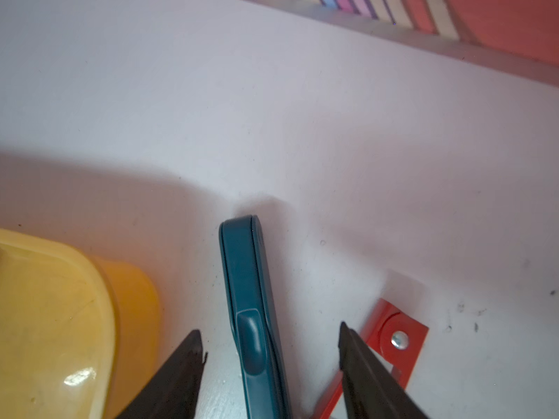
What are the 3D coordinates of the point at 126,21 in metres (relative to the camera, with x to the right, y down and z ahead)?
(-0.168, -0.193, 0.256)

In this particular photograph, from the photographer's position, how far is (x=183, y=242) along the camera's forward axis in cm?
19.7

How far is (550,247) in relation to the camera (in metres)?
0.169

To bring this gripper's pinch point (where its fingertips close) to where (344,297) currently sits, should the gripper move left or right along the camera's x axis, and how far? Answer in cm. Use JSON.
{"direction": "right", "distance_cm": 4.8}

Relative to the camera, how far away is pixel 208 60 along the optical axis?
23.4 centimetres

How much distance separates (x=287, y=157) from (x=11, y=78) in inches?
12.73

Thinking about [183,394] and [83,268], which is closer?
[183,394]

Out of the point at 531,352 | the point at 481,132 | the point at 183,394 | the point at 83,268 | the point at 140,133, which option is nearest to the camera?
the point at 183,394

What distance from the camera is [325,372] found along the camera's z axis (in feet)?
0.546

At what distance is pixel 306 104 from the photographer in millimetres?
213

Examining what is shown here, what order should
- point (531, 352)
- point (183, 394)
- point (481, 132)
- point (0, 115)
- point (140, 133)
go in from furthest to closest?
point (0, 115) → point (140, 133) → point (481, 132) → point (531, 352) → point (183, 394)

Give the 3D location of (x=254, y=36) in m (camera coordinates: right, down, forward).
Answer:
(-0.026, -0.163, 0.236)

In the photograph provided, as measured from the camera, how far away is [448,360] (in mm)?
161

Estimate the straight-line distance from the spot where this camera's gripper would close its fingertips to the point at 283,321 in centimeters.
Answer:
8.6

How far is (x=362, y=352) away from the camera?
3.42 inches

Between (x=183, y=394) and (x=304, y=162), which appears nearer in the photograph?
(x=183, y=394)

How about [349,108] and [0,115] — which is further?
[0,115]

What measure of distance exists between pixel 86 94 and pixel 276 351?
0.961 feet

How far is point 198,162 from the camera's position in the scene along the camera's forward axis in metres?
0.211

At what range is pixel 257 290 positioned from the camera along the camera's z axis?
153 millimetres

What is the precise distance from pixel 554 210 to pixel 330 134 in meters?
0.172

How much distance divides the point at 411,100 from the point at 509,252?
0.435 ft

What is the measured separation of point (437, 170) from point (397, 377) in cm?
14.3

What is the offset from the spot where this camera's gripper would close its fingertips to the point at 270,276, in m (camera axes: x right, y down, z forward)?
(-0.007, -0.002, 0.089)

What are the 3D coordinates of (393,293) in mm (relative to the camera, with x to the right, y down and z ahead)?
(83, 58, 173)

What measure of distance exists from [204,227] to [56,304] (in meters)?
0.143

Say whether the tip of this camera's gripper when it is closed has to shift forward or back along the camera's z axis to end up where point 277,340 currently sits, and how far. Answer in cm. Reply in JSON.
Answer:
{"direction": "forward", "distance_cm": 6.6}
